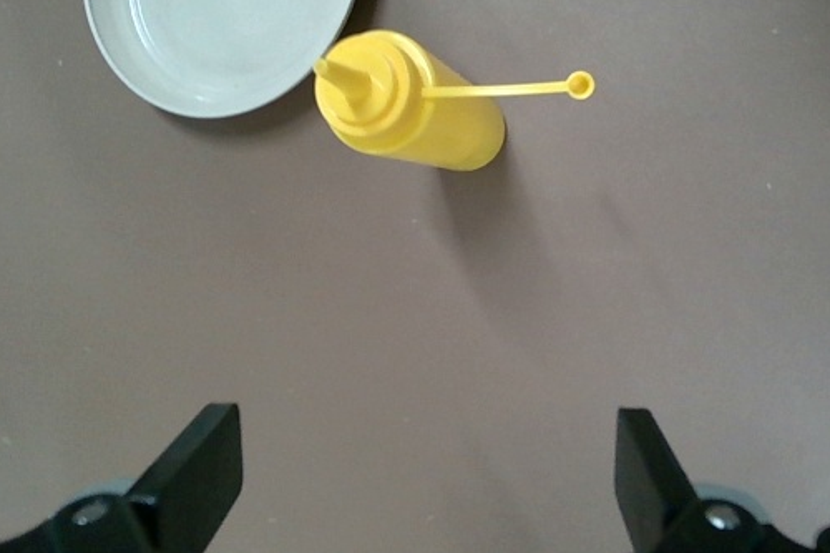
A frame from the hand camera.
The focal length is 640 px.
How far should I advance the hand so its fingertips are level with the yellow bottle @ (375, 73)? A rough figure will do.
Approx. 8 centimetres.

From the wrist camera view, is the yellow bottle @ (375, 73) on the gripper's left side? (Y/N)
Y

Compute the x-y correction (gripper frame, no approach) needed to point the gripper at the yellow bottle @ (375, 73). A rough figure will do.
Left by 2 centimetres; up by 9 centimetres.

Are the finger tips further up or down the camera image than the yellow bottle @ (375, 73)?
Down.

